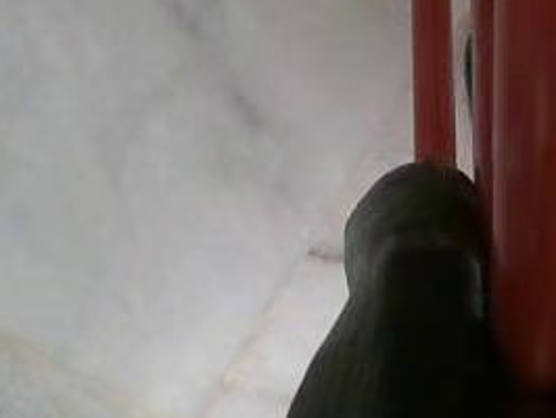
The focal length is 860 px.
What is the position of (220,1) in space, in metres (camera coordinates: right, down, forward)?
(-0.042, -0.155, 0.642)

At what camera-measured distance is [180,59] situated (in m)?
0.66

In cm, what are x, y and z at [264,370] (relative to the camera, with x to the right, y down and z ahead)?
(-0.8, 12.8, 71.1)

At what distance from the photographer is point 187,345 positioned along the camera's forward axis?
0.72 meters

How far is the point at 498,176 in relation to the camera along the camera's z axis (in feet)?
0.20

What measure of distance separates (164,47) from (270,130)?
0.10 metres

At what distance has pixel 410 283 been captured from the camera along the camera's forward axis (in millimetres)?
67

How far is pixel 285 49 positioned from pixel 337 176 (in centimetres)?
10.3

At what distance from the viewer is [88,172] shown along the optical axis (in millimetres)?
702

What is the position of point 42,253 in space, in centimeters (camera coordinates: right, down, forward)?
(-18.2, 3.3, 73.0)

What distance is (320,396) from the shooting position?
0.221 feet

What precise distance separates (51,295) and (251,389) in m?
0.18

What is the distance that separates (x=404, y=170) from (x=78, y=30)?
627mm

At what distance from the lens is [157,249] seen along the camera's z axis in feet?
2.31

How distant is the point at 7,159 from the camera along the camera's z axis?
0.72 metres

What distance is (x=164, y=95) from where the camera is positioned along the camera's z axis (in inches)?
26.41
